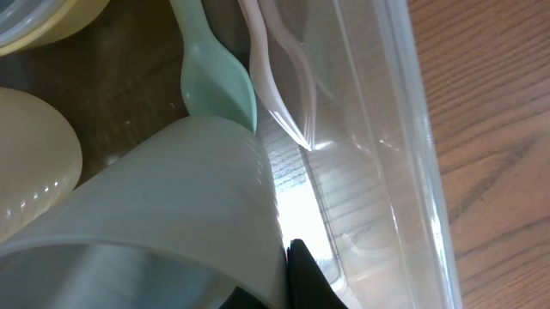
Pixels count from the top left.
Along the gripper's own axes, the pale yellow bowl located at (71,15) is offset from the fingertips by 7.8 centimetres left, 7.4 centimetres up and 4.8 centimetres forward.
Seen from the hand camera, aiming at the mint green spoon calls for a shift up.
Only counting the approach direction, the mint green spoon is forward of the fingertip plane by 6.3 centimetres.
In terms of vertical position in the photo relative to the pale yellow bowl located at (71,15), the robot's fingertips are further down.
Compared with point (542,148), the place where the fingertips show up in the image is lower.
